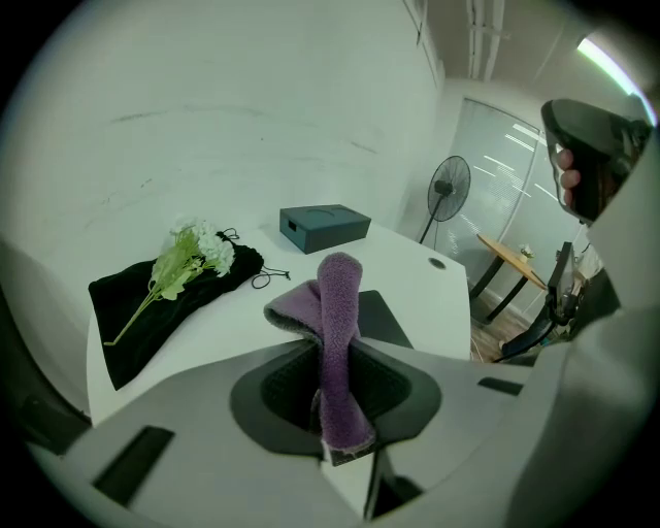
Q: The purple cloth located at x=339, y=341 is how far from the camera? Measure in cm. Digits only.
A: 9.4
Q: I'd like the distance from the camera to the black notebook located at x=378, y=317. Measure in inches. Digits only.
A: 9.3
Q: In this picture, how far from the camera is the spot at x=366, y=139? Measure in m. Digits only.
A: 0.621
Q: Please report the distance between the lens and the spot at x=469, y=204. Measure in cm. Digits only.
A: 155.9
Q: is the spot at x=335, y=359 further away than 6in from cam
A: No
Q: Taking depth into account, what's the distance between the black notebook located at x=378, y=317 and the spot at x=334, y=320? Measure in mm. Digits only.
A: 164
